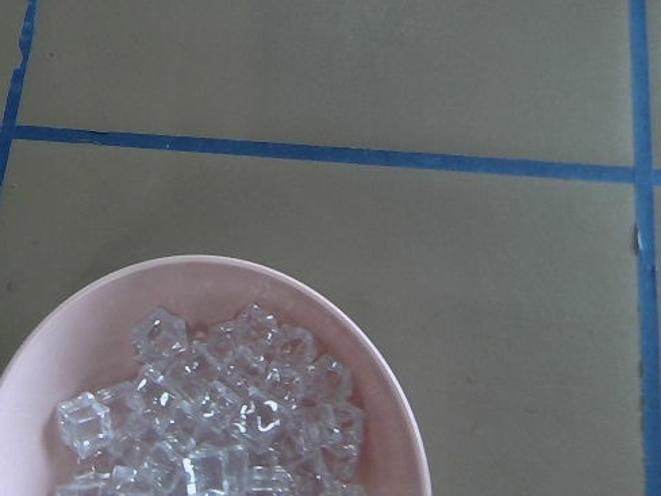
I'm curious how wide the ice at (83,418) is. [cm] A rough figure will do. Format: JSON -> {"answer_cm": 3}
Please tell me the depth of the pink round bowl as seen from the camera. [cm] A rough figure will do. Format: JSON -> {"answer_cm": 33}
